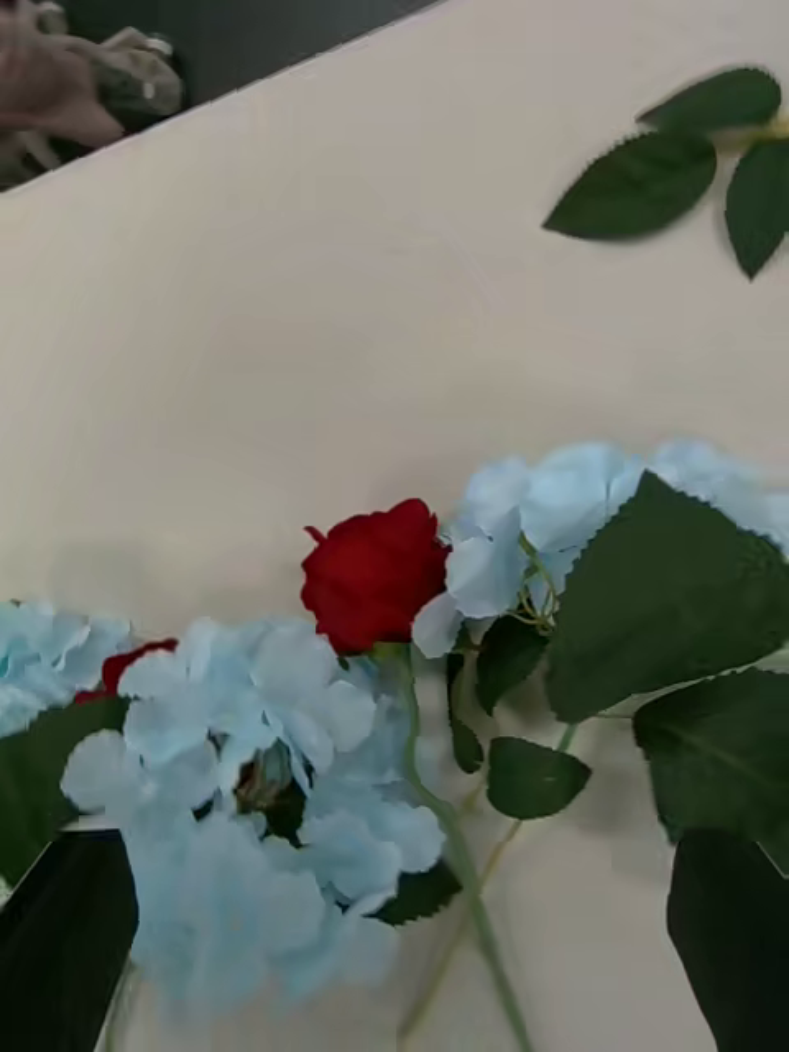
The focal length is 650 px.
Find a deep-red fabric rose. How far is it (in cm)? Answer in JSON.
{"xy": [375, 572], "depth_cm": 27.6}
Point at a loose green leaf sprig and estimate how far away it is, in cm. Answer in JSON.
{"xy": [674, 163], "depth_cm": 28.9}
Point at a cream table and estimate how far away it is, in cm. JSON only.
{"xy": [296, 329], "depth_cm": 37.5}
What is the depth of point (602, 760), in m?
0.291
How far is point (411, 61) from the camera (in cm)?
35.6
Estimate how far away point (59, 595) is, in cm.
43.8
